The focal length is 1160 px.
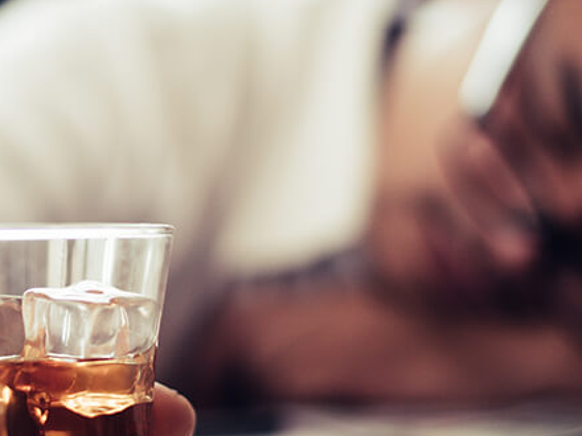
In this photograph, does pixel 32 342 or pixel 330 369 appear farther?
pixel 330 369

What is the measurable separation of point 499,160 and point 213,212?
35 cm

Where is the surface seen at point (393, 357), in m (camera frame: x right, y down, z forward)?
(0.12, 0.17, 1.42)

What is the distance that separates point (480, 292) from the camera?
141cm

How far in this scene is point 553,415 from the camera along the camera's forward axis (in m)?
1.16

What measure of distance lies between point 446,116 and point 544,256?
20 centimetres

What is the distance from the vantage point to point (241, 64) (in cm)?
146

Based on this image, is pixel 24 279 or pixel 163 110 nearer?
pixel 24 279

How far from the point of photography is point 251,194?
1474mm

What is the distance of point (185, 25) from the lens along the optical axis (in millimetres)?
1376

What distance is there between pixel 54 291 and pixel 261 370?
3.50ft

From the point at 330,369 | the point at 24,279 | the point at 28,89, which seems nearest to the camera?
the point at 24,279

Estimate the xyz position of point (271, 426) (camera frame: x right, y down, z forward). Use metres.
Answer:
(-0.02, 0.18, 1.03)

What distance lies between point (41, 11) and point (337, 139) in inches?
15.7

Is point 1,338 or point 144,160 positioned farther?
point 144,160

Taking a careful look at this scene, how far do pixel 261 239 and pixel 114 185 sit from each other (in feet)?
0.72

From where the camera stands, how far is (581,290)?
4.47 ft

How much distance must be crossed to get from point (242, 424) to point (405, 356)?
42 centimetres

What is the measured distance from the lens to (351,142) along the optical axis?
56.5 inches

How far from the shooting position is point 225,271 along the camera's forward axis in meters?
1.43

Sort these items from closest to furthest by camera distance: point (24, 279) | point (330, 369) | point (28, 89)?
point (24, 279) < point (28, 89) < point (330, 369)

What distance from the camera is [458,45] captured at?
1.45m

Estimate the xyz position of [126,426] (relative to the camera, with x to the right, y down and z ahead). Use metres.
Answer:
(-0.06, 0.07, 0.39)
